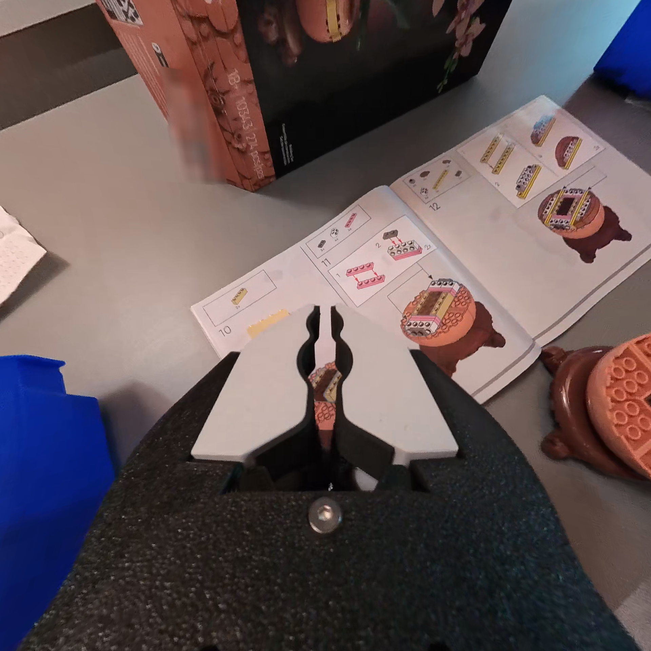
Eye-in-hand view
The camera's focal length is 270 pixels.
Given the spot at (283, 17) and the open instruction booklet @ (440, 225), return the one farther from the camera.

the open instruction booklet @ (440, 225)

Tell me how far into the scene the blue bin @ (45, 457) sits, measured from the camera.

approximately 5.1 inches

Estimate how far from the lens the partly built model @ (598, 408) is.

approximately 5.6 inches

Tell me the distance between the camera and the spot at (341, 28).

approximately 6.7 inches

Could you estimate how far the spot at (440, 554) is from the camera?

approximately 1.8 inches

